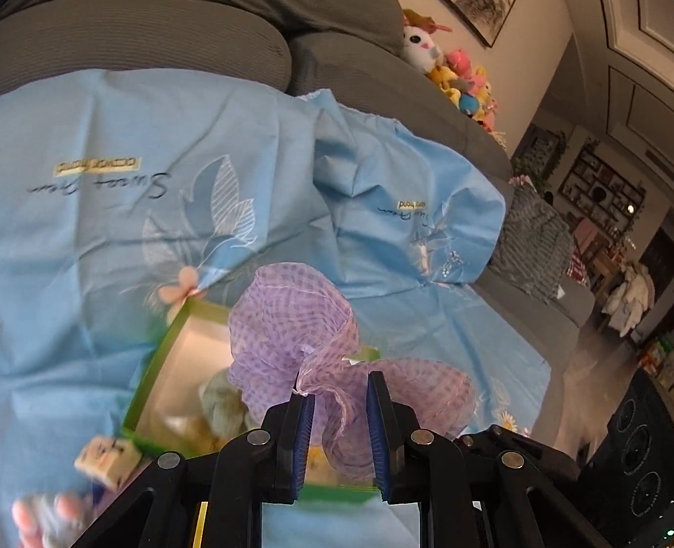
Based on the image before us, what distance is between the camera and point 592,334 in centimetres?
242.9

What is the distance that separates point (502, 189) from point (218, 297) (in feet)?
4.12

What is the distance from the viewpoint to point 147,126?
0.831 ft

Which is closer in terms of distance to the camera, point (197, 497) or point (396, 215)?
point (197, 497)

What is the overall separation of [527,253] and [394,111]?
909 millimetres

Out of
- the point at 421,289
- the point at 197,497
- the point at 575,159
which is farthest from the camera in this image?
the point at 575,159

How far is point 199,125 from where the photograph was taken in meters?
0.29

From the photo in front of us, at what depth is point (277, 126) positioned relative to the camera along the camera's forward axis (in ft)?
1.14

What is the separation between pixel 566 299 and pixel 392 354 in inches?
44.60

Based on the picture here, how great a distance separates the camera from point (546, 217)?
115.1 cm

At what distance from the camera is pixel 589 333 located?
95.05 inches

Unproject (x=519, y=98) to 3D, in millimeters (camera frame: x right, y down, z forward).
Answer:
(1078, -1085, 1327)

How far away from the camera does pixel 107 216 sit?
24.6 cm

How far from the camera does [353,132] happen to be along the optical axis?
489 mm

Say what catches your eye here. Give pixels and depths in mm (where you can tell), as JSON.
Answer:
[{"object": "crumpled lilac dotted mesh cloth", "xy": [294, 330]}, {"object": "open green cardboard box", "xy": [148, 378], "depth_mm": 260}]

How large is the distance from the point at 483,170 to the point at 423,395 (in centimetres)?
123.0

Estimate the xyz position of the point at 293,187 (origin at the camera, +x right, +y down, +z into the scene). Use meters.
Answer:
(-0.057, -0.114, 0.377)

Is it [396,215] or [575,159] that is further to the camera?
[575,159]
